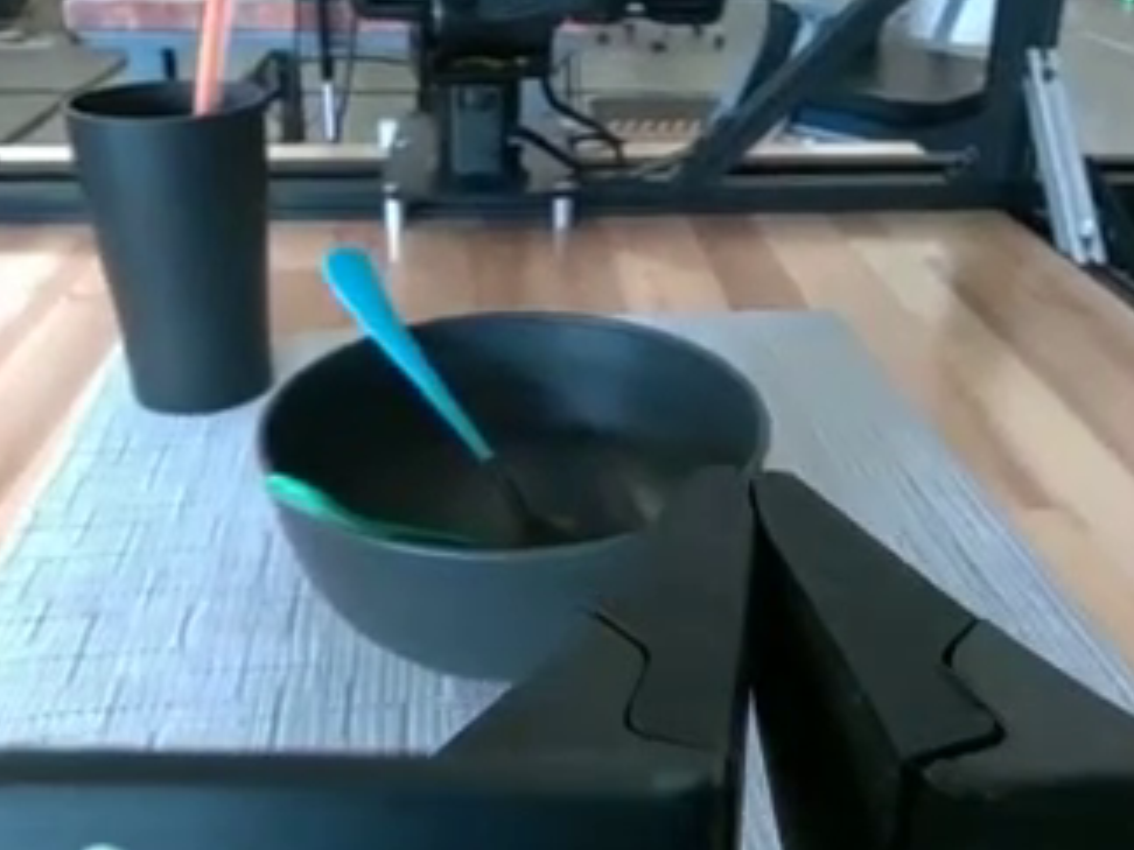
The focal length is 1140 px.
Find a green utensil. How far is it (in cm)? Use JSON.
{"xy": [295, 494], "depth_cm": 29.3}
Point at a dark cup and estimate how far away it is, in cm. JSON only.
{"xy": [173, 166], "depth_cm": 44.0}
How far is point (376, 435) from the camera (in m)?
0.38
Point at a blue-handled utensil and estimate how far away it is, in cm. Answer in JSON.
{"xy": [351, 274], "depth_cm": 39.1}
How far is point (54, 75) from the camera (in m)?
3.84
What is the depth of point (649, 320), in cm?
59.9
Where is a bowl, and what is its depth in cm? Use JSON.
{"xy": [607, 407], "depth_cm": 40.7}
